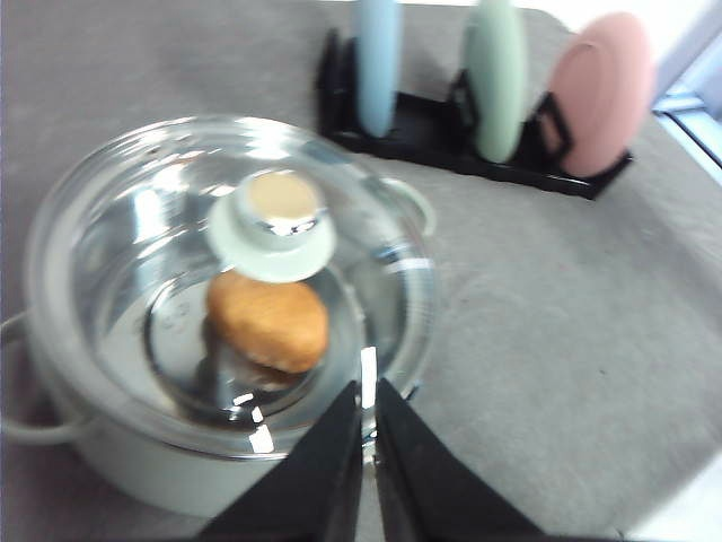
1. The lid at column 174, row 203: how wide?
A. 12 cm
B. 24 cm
B
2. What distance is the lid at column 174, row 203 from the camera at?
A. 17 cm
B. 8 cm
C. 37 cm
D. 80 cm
C
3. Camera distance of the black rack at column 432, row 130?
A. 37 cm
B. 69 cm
B
